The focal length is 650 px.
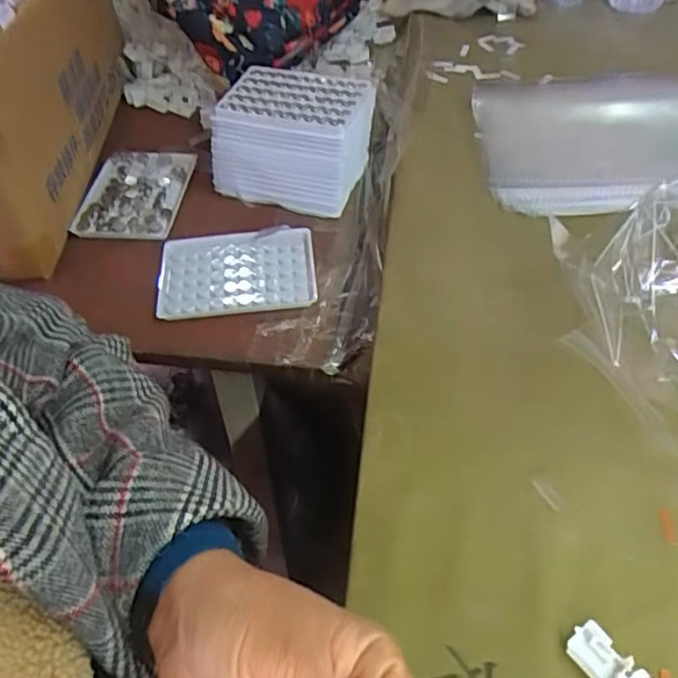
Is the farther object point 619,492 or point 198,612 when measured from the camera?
point 619,492

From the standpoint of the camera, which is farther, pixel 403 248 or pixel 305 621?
pixel 403 248

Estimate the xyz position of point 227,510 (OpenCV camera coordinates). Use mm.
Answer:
(-53, 82, 311)

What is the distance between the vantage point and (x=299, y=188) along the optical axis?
0.59m

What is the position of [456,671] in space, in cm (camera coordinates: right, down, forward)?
(5.6, 15.9, 31.3)

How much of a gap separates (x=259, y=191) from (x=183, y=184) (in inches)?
3.13

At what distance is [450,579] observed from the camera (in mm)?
340

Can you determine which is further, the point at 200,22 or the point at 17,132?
the point at 200,22

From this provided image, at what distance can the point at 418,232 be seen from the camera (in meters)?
0.52

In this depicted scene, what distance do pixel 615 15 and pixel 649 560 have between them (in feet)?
2.23

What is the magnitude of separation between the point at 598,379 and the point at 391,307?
0.482 feet

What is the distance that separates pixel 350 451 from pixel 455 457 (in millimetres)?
611

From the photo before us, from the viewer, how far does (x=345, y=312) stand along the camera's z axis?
524 millimetres

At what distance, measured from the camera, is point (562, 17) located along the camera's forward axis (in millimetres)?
772

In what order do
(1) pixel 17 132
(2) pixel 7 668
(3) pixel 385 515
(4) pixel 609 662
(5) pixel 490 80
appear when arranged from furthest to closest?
(5) pixel 490 80 > (1) pixel 17 132 > (3) pixel 385 515 > (4) pixel 609 662 > (2) pixel 7 668

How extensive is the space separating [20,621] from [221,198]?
0.45 meters

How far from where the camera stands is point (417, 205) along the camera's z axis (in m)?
0.55

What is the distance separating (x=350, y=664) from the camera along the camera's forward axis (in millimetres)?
243

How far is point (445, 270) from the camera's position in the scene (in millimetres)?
493

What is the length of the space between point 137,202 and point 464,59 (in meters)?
0.38

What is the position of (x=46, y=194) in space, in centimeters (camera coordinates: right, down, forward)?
(-24.6, -12.2, 55.0)

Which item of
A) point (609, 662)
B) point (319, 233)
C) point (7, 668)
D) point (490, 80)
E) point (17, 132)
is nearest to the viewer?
point (7, 668)

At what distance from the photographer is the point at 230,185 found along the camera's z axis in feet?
2.01
